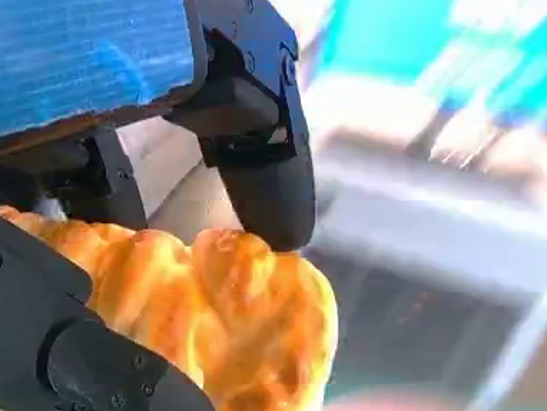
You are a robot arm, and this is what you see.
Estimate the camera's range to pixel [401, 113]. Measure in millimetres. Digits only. 1105
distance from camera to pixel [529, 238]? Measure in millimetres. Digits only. 997
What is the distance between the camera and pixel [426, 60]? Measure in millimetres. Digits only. 1073
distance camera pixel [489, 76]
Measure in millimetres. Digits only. 1071
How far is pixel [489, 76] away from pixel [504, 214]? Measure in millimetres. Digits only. 255
